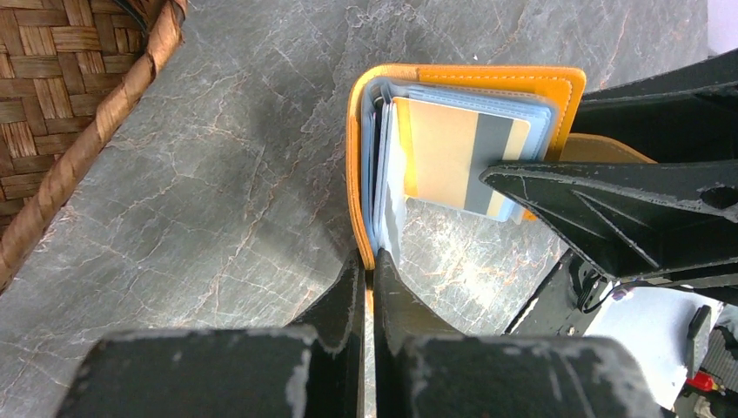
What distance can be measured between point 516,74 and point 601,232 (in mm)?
87

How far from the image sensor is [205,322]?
17.9 centimetres

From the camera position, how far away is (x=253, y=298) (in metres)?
0.190

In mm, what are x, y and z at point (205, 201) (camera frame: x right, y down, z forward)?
(-76, -4, 168)

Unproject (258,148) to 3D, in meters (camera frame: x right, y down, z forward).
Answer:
(-0.055, -0.029, 0.177)

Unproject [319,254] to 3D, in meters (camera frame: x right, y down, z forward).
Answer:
(-0.031, 0.025, 0.208)

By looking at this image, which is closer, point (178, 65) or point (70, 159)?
point (70, 159)

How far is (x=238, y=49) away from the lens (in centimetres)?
16.3

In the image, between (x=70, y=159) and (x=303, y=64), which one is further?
(x=303, y=64)

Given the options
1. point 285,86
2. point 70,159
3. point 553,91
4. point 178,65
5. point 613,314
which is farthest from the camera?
point 613,314

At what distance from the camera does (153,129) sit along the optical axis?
15.1 cm

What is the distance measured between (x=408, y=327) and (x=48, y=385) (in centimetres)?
16.1

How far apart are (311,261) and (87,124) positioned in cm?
11.5

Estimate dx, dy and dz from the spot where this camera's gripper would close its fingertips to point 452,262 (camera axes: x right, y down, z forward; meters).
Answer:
(0.057, 0.019, 0.122)

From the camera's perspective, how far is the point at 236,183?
0.572 ft

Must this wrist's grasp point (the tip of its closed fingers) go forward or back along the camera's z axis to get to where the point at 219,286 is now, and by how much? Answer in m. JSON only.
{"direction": "forward", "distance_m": 0.030}

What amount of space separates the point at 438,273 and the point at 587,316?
250 millimetres

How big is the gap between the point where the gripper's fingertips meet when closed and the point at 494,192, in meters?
0.067

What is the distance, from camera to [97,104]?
0.453ft

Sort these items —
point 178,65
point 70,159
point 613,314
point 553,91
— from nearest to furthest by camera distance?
point 70,159 → point 553,91 → point 178,65 → point 613,314

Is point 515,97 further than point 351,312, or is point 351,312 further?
point 515,97

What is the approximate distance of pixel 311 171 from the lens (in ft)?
0.641

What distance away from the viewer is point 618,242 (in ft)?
0.552

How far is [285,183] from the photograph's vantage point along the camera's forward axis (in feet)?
0.617

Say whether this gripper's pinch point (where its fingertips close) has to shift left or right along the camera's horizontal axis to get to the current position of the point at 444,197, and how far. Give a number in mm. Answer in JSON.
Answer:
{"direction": "right", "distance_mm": 36}

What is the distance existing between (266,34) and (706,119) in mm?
185

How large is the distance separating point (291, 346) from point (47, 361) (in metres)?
0.168
